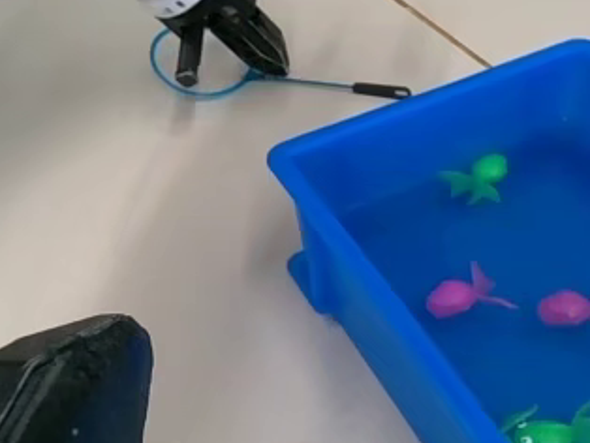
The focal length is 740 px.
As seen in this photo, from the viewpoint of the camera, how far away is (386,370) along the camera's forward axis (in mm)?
331

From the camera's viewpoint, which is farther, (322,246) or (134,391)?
(322,246)

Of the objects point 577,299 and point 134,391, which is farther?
point 577,299

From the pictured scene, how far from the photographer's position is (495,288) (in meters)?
0.365

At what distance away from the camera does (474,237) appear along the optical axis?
0.391m

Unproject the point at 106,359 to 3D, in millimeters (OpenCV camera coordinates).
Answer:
(-21, 15, 82)

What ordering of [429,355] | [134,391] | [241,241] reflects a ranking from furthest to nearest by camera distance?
[241,241], [429,355], [134,391]

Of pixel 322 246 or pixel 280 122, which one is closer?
pixel 322 246

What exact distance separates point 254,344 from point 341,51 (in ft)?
0.897

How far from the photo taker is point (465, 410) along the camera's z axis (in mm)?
247

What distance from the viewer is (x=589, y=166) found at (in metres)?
0.420

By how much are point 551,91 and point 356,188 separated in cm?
12.1

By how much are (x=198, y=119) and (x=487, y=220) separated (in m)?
0.218

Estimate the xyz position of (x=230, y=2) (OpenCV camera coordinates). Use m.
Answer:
(-0.039, -0.132, 0.466)

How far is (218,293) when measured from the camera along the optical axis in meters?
0.399

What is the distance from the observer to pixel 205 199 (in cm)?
45.6

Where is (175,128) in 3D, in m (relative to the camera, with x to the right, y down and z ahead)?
(-0.080, -0.062, 0.512)

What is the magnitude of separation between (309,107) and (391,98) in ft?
0.187

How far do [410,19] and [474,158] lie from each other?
0.221 meters

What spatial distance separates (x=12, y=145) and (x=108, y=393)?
0.475m

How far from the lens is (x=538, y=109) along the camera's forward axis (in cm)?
40.0

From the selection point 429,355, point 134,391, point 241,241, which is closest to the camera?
point 134,391

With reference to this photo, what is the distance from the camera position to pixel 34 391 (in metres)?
0.070
